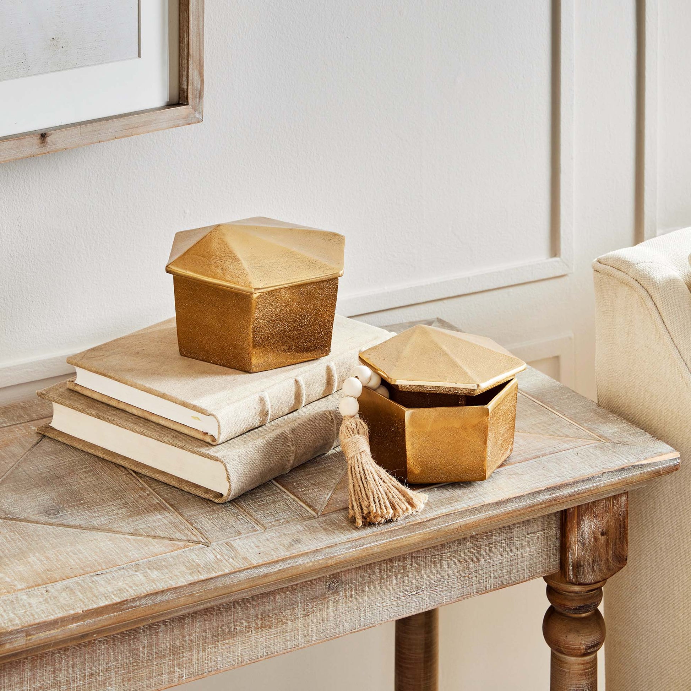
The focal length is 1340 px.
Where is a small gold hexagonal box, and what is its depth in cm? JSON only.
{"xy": [255, 292], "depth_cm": 97.9}
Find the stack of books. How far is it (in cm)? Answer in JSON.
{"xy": [204, 409], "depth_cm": 95.2}
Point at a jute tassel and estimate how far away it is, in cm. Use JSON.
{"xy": [371, 480], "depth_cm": 92.2}
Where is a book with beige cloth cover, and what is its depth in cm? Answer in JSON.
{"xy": [208, 384], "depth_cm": 98.8}
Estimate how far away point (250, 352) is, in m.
1.003
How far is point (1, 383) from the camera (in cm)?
114.3
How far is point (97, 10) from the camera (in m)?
1.068
